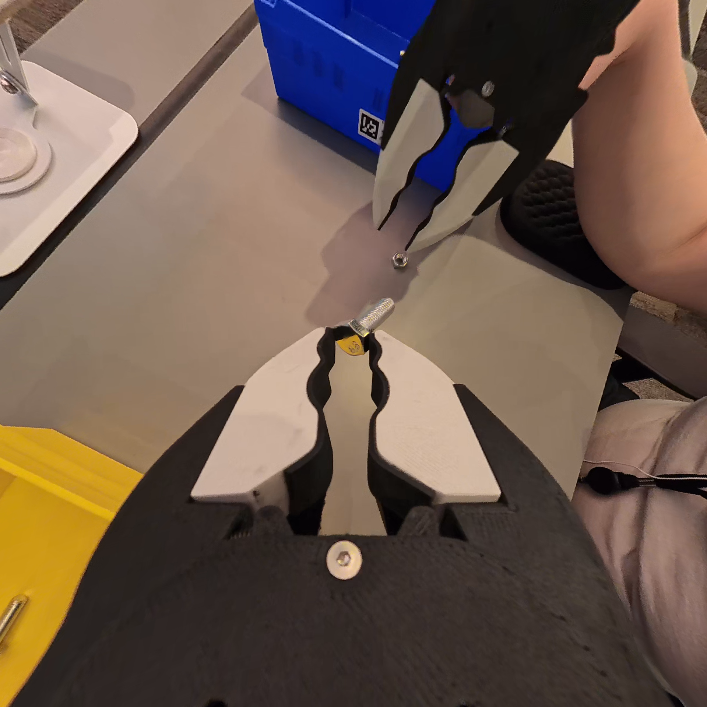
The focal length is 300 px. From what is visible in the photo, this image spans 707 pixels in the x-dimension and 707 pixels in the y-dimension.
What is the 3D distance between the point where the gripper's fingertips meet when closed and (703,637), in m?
0.390

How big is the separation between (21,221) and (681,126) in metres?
0.588

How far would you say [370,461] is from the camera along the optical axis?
0.245 feet

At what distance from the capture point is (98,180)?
12.40 inches

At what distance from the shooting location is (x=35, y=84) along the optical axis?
0.323m

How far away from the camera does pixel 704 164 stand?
0.806 feet

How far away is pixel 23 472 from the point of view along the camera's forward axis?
0.547 feet

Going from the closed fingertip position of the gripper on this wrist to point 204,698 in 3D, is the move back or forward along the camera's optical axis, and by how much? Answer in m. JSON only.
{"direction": "back", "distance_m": 0.107}

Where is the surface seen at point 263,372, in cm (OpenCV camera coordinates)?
(-3.0, 0.6, 10.0)

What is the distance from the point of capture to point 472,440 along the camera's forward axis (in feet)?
0.249

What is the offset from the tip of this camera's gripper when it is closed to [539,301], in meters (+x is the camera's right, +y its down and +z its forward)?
(0.219, -0.052, 0.205)

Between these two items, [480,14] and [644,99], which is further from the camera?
[644,99]

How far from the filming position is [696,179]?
25.0cm

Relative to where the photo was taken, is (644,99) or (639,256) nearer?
(644,99)

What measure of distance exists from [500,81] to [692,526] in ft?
1.347

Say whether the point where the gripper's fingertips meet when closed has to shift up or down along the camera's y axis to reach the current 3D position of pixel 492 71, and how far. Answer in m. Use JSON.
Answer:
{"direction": "up", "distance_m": 0.134}

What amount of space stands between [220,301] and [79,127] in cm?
24.8

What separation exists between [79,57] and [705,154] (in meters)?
0.637

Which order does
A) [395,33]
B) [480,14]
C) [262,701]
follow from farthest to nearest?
1. [395,33]
2. [480,14]
3. [262,701]

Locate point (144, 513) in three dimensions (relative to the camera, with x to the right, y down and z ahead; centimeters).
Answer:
(-4.3, 3.3, 6.0)

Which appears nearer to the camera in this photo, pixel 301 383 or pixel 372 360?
pixel 301 383

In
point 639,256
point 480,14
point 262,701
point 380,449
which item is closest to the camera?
point 262,701

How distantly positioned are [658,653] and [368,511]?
0.303m

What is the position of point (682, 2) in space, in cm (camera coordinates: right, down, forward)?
(59.8, -63.7, 53.9)

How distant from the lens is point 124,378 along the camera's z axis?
0.907 ft

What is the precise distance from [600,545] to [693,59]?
8.506ft

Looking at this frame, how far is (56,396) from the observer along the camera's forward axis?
0.266 m
